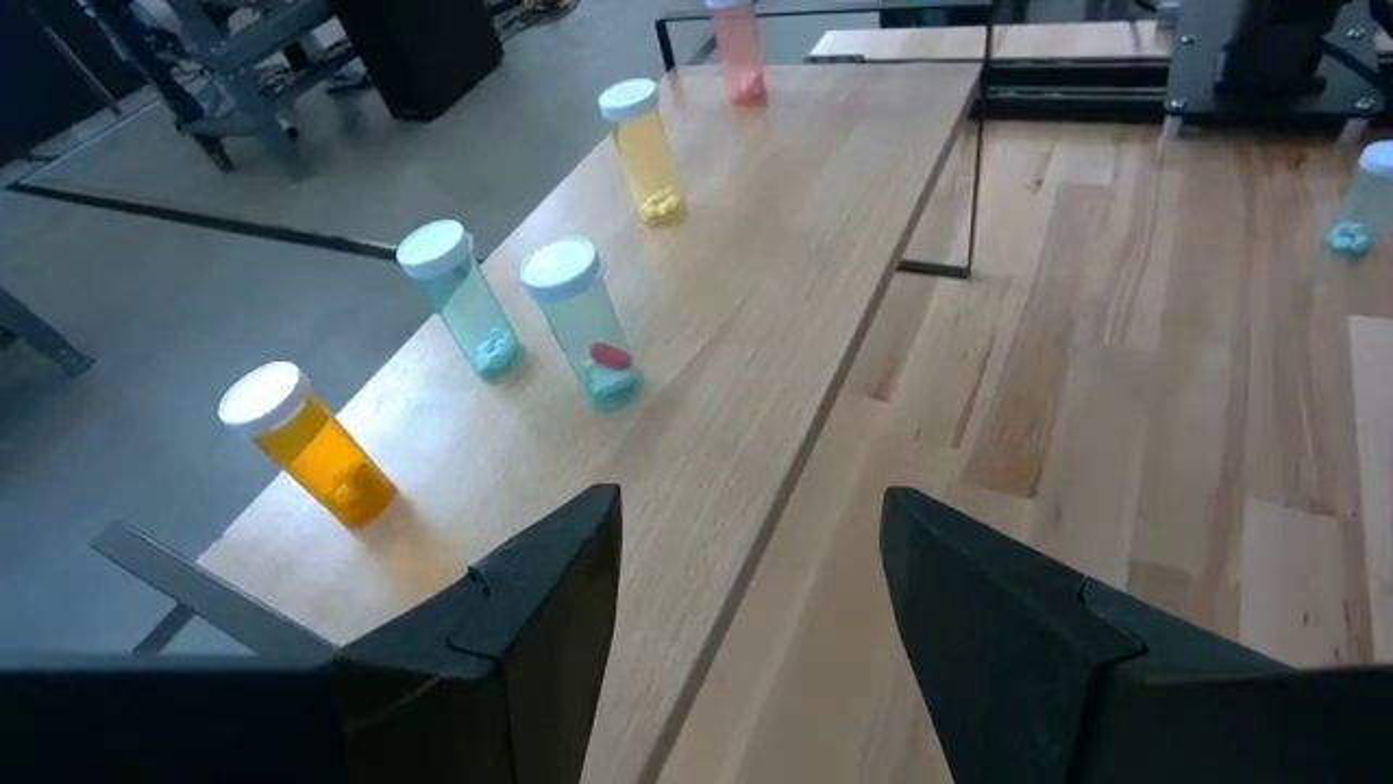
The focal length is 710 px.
(1) Which direction word would mislead someone about where the pink bottle near column 743, row 94 is relative to the pale blue-green medicine bottle near column 438, row 260, right or left?
Solution: Left.
(2) Which way would a fan aimed from the yellow bottle near column 273, row 410 at the pink bottle near column 743, row 94 push the air, right or left as seen by the camera?
Solution: Right.
(3) If the picture were flipped upside down, would the pale blue-green medicine bottle near column 438, row 260 be below the yellow bottle near column 273, row 410?
Solution: Yes.
(4) If a radar at the camera scanned the scene, which of the pale blue-green medicine bottle near column 438, row 260 or the pink bottle near column 743, row 94 would give the longer echo delay?
Solution: The pink bottle.
(5) Which of the yellow bottle near column 273, row 410 or the pink bottle near column 743, row 94 would a ball rolled straight from the camera at constant speed take longer to hit, if aimed at each in turn?
Solution: The pink bottle.
